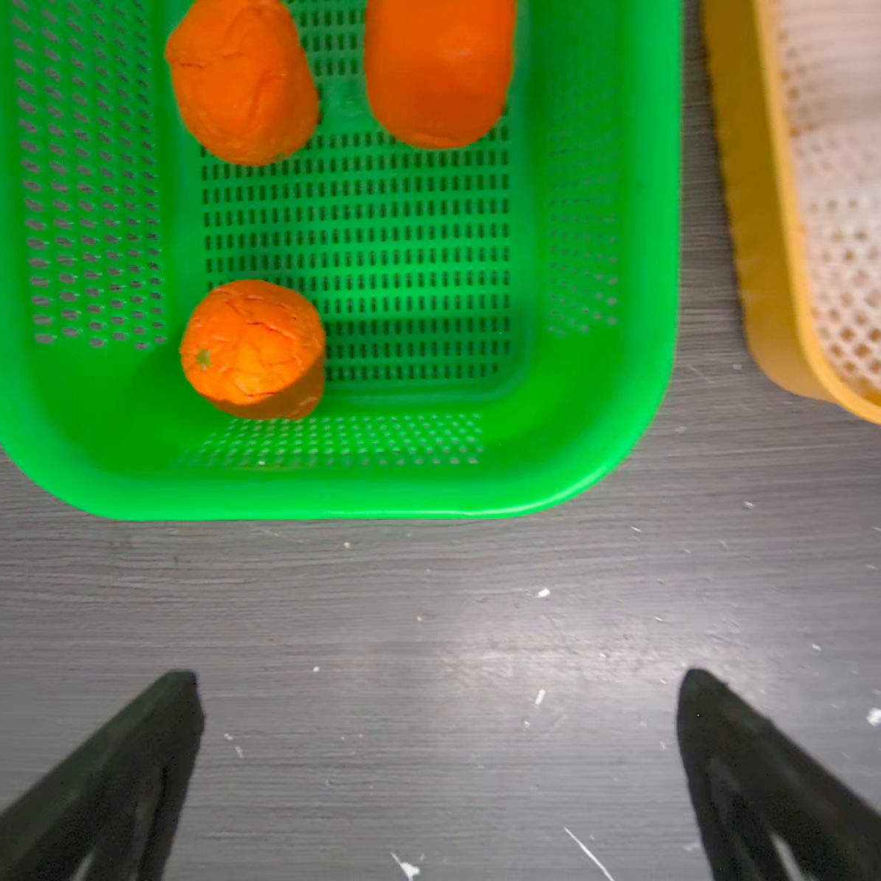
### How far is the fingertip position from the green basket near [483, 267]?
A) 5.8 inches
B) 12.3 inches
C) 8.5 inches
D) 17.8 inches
C) 8.5 inches

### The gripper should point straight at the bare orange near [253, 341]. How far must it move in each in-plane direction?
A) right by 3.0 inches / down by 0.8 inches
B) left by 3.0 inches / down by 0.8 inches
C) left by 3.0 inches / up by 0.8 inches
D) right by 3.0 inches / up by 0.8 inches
C) left by 3.0 inches / up by 0.8 inches

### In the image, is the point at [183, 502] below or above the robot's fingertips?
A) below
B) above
B) above

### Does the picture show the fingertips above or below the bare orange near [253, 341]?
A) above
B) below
B) below

